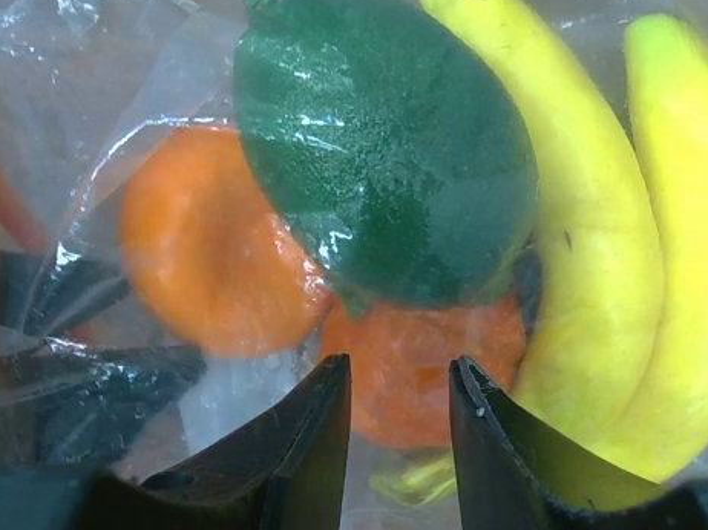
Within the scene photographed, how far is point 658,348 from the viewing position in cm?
16.3

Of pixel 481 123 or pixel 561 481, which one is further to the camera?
pixel 481 123

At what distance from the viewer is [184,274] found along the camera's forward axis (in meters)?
0.171

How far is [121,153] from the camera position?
184mm

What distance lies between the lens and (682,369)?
0.163m

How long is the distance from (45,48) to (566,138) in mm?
154

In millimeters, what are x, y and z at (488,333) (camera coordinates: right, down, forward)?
(38, 19, 166)

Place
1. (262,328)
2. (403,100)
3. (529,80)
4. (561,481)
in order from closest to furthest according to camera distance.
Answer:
(561,481)
(403,100)
(529,80)
(262,328)

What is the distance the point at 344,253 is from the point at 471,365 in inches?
1.49

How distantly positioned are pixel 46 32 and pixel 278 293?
10.9cm

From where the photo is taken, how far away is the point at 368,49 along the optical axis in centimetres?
12.5

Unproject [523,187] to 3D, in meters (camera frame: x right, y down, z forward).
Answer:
(0.038, -0.017, 0.134)

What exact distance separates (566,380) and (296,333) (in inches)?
3.07

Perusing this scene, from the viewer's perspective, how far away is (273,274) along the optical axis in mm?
170

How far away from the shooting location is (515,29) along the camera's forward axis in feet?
0.503

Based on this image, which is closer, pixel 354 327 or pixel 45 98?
pixel 354 327

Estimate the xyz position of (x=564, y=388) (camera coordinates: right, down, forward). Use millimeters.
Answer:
(60, 35, 167)

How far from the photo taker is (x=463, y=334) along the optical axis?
0.544 ft

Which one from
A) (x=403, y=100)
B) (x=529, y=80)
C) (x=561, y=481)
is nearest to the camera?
(x=561, y=481)

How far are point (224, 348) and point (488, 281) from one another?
79mm

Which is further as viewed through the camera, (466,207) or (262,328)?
(262,328)

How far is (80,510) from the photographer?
3.4cm
